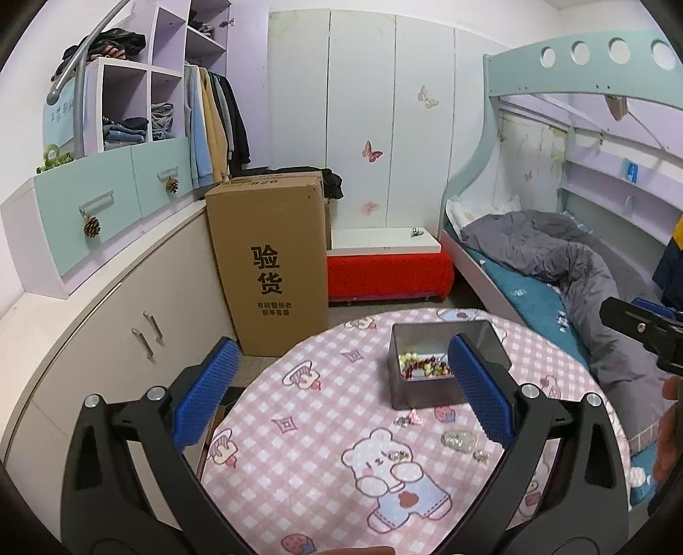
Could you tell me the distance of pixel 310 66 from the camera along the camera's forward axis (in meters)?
1.195

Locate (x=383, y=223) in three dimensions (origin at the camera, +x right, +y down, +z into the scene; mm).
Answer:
(262, -270, 1691)

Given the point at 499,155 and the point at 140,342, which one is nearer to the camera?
the point at 140,342

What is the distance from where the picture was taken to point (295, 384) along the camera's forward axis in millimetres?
321

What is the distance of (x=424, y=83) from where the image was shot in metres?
1.263

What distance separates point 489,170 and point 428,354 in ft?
5.392

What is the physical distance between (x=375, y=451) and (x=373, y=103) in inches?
62.54

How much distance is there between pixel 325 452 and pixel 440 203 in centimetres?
166.4

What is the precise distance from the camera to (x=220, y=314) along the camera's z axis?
1.032 meters

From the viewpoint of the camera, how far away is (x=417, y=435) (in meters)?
0.251

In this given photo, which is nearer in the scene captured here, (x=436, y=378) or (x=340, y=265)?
(x=436, y=378)

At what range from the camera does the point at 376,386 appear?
1.050 ft

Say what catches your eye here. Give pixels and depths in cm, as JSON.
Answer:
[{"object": "grey metal tin", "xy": [427, 391], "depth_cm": 26.3}, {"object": "pink checked bear cloth", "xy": [325, 410], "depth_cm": 28.7}, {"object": "tall cardboard box", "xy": [269, 265], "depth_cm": 99.8}, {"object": "grey quilt", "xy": [568, 265], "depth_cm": 86.2}, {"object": "red bench", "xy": [389, 273], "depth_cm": 145.2}]

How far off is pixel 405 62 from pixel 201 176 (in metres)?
1.298

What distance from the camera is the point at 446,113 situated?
4.429ft

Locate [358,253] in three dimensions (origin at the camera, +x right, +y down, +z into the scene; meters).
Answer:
(0.085, -0.061, 1.434)

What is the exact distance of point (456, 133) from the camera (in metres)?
1.411

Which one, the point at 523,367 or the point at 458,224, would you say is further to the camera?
the point at 458,224
